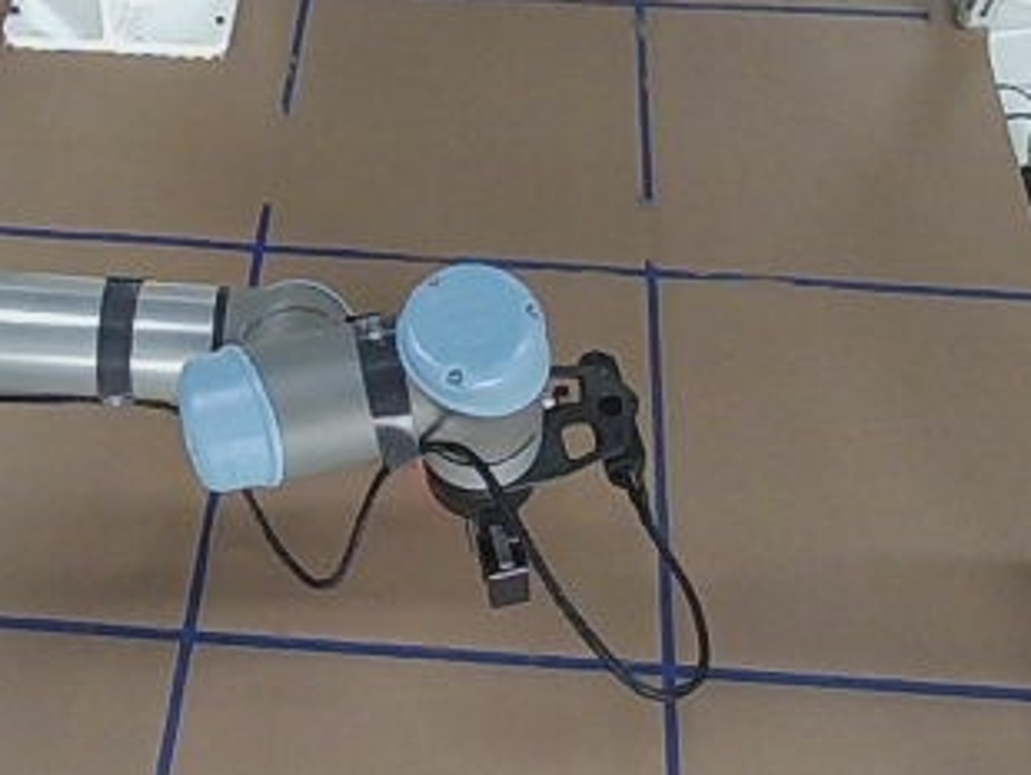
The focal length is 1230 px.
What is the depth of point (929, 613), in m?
1.04
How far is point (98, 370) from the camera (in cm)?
74.3
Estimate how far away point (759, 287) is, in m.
1.23
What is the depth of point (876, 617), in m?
1.03
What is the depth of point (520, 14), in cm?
145.9
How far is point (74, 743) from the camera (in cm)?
97.5
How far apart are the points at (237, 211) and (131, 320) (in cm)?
55.5
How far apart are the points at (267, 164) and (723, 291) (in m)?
0.50
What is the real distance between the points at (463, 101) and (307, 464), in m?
0.81
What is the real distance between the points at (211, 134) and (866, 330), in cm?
71.2
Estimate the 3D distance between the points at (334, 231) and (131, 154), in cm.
24.9
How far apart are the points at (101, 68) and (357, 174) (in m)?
0.34
